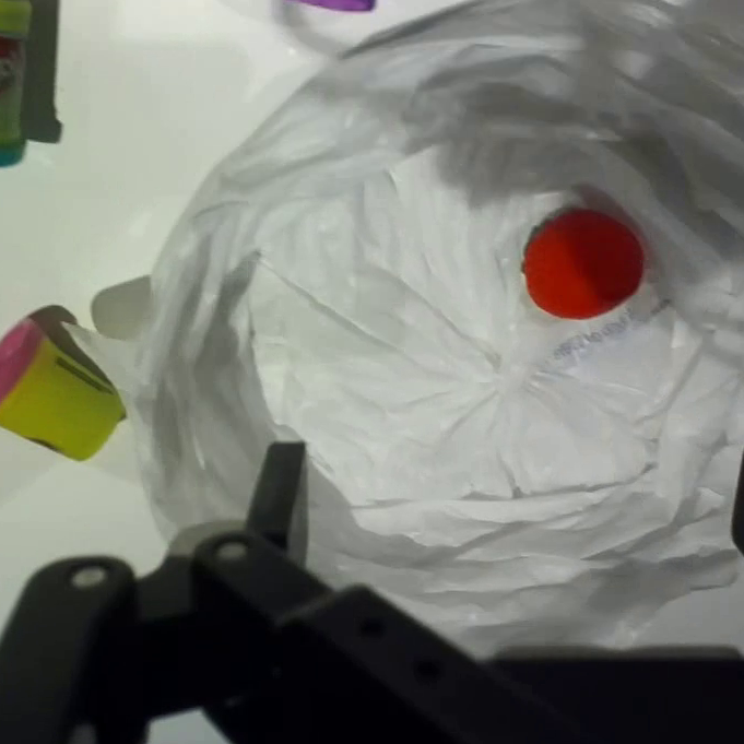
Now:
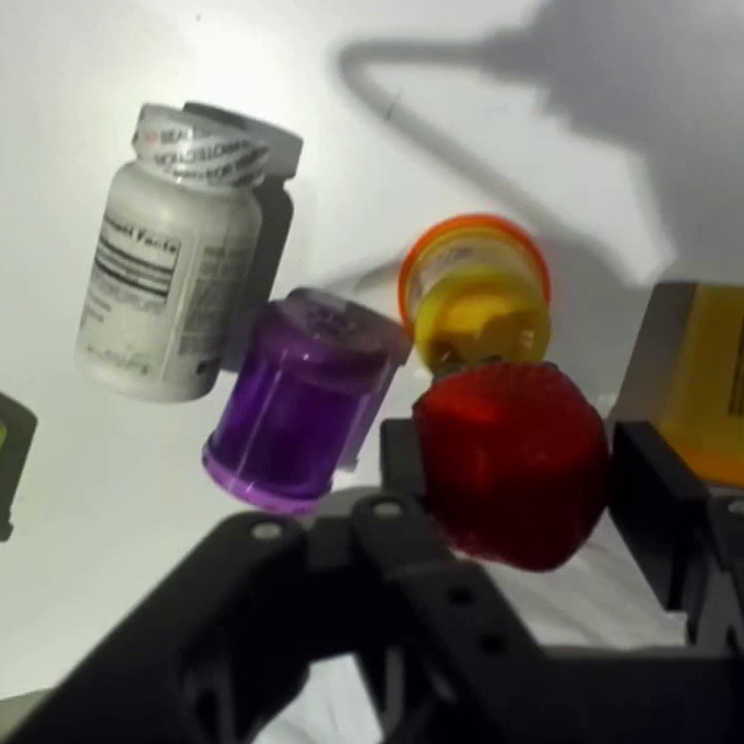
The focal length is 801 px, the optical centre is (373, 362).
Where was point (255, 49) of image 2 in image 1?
out of view
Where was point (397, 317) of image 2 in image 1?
out of view
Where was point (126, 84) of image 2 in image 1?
out of view
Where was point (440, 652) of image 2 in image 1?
on the gripper
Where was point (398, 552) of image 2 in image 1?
on the gripper
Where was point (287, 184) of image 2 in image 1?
out of view
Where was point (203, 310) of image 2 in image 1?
out of view
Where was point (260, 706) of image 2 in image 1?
on the gripper
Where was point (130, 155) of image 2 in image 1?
out of view
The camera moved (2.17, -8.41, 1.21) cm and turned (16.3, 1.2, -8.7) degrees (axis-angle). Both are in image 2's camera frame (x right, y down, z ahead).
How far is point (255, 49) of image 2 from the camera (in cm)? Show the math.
Same point in image 1: out of view, so can't triangulate
Depth by eye ≈ 25.6 cm
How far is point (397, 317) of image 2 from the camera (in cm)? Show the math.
Same point in image 1: out of view, so can't triangulate
Depth by eye ≈ 28.3 cm
